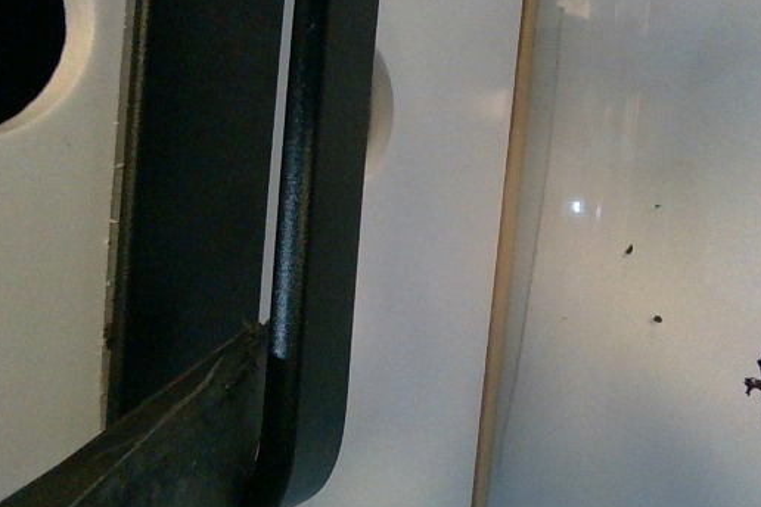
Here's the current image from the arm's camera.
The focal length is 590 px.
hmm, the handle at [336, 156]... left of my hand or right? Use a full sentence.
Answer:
With respect to the fingers, the handle at [336, 156] is located on the left.
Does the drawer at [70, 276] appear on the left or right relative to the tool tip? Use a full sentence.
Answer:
In the photo, the drawer at [70, 276] is found to the left of the gripper.
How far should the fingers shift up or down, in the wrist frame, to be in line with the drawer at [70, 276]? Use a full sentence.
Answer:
In the gripper frame, the vertical correction needed to align with the drawer at [70, 276] is 0.7 in up.
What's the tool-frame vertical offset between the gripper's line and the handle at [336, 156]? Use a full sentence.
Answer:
Relative to where the jaws point in the wrist view, the handle at [336, 156] is 1.3 in up.
